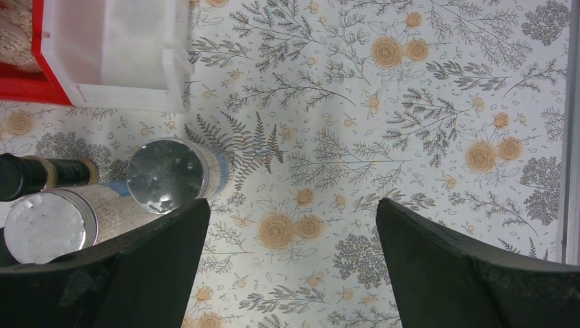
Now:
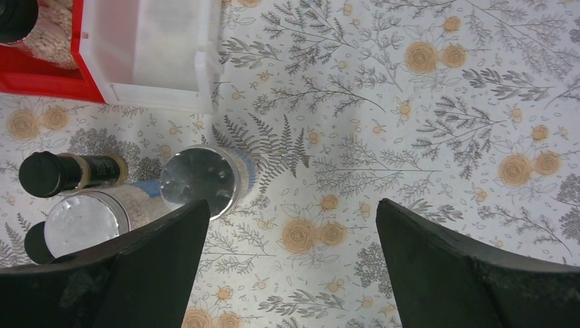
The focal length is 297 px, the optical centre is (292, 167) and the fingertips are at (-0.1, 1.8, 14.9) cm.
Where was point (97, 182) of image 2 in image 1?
[64, 185]
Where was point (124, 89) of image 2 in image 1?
[91, 89]
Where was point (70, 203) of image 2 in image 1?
[32, 202]
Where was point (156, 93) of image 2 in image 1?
[125, 92]
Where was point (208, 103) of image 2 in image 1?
[179, 102]
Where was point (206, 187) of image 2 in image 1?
[174, 178]
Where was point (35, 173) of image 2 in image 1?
out of view
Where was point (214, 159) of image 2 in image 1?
[181, 150]
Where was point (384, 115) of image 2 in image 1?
[354, 108]
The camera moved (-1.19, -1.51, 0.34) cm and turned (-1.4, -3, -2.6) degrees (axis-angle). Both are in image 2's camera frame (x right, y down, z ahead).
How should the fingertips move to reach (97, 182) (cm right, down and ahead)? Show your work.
Same point in image 1: (64, 185)
Lens distortion: small, but the parallax is too slight for a reliable depth
Depth ≈ 31.4 cm
Right of the camera ≈ -20.9 cm
Down from the camera ≈ 1.7 cm
Offset = (right, down, depth) - fingertips = (-20.9, 1.7, 31.4) - (-0.1, 1.8, 14.9) = (-20.8, -0.1, 16.5) cm
Would closing now pinch that exact spot? no
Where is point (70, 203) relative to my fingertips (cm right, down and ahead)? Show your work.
Same point in image 1: (32, 202)
Lens distortion: small
Without the rotation = (32, 202) rotated by (1.4, 3, 2.6) degrees = (58, 182)
Parallax in y = 182 - 203 = -21 px
Pixels from centre = 182 - 167 = 15 px
Depth = (focal length * move down - pixels from centre * move ahead) / parallax = (297 * (-1.51) - 15 * 0.34) / (-21) = (-448.47 - 5.1) / (-21) = -453.57 / (-21) = 21.6 cm
Right of the camera ≈ -16.4 cm
Down from the camera ≈ 2.7 cm
Offset = (right, down, depth) - fingertips = (-16.4, 2.7, 21.6) - (-0.1, 1.8, 14.9) = (-16.3, 0.9, 6.7) cm
Would closing now pinch that exact spot? no
